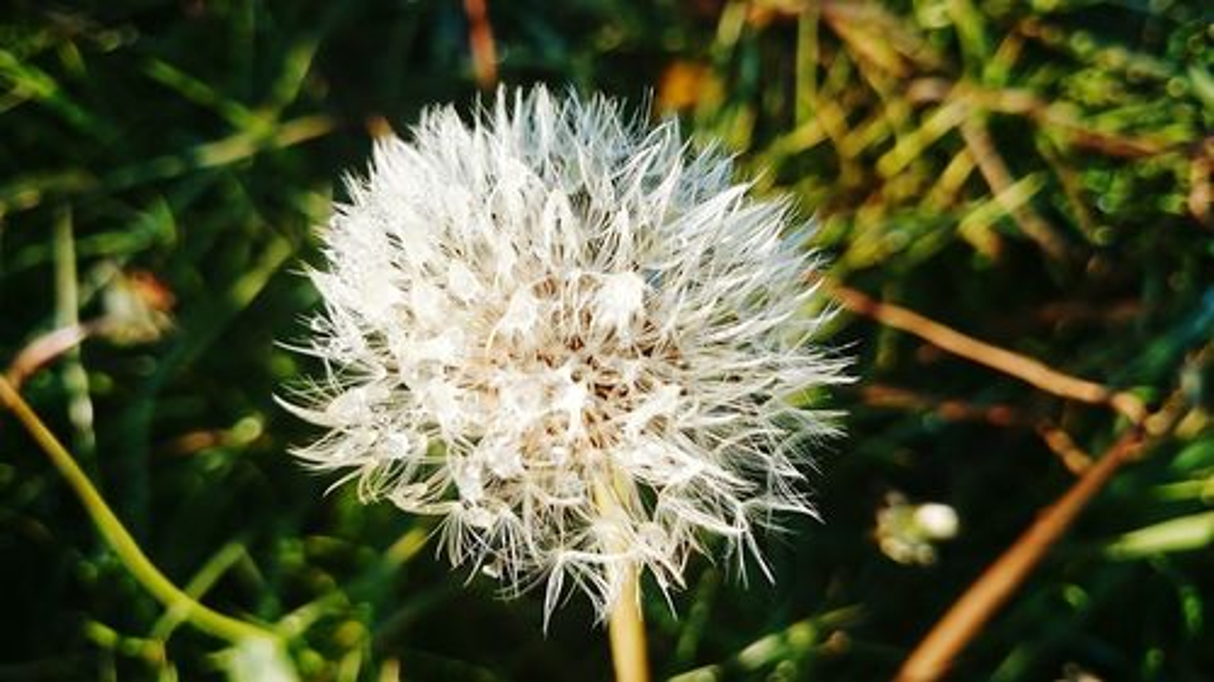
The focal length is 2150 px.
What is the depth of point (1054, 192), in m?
0.23
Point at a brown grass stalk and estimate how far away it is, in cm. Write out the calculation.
Location: (991, 355)
Endpoints: (831, 290), (1144, 416)
Size in pixels = √((1144 - 831)² + (416 - 290)²) = 337 px
Actual size ≈ 3.4 cm
Distance = focal length × actual size / size in pixels = 2150 × 3.4 / 337 = 21.7 cm
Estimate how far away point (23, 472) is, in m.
0.20
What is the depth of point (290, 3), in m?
0.24
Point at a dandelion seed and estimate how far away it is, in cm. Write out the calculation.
Location: (564, 345)
Endpoints: (331, 224), (802, 476)
Size in pixels = √((802 - 331)² + (476 - 224)²) = 534 px
Actual size ≈ 4.2 cm
Distance = focal length × actual size / size in pixels = 2150 × 4.2 / 534 = 16.9 cm
